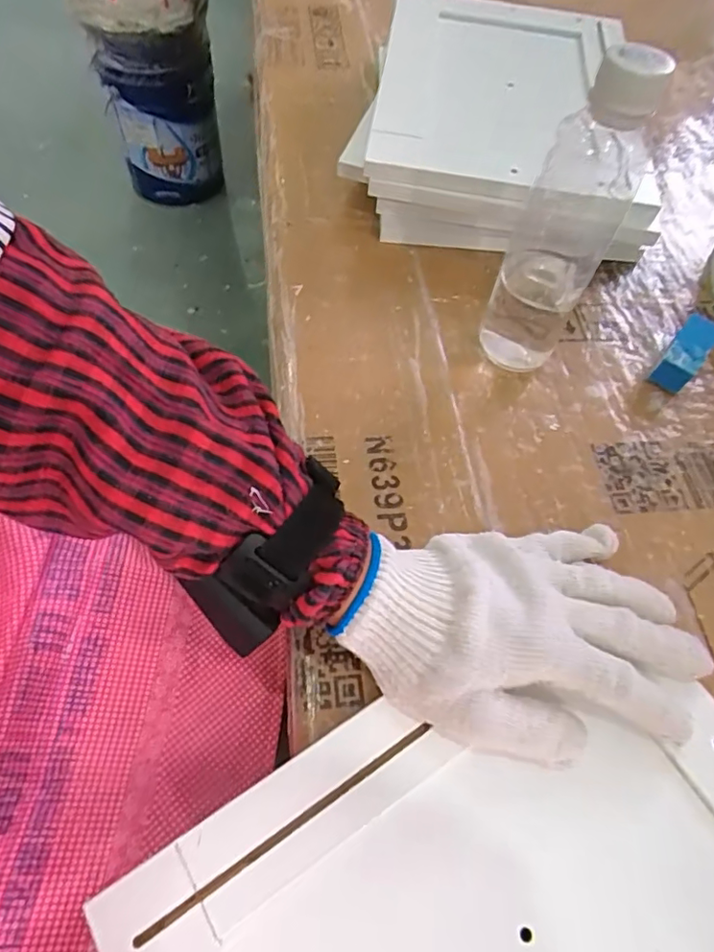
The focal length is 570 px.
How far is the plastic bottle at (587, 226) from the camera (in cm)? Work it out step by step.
Opposite edges: (647, 46), (505, 370)
Real size ≈ 20.7 cm
Apparent size = √((647 - 505)² + (370 - 46)²) = 354 px
Depth = focal length · real size / apparent size = 570 · 20.7 / 354 = 33.3 cm
